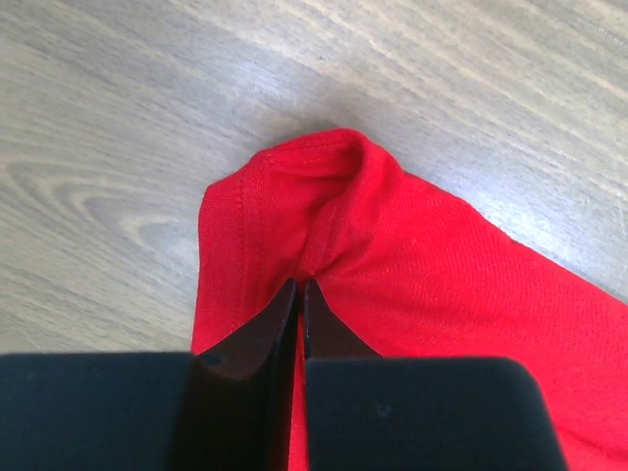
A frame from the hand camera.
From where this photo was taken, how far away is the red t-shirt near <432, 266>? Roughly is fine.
around 6 inches
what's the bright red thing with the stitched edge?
It's a piece of red cloth, possibly a garment.
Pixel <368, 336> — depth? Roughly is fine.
around 6 inches
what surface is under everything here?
wood-grain tabletop or floor
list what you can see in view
red fabric, dark gripper fingers, wood-grain surface
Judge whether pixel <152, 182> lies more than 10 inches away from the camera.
no
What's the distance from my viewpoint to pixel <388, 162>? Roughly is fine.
around 5 inches
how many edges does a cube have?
A cube has 12 edges.
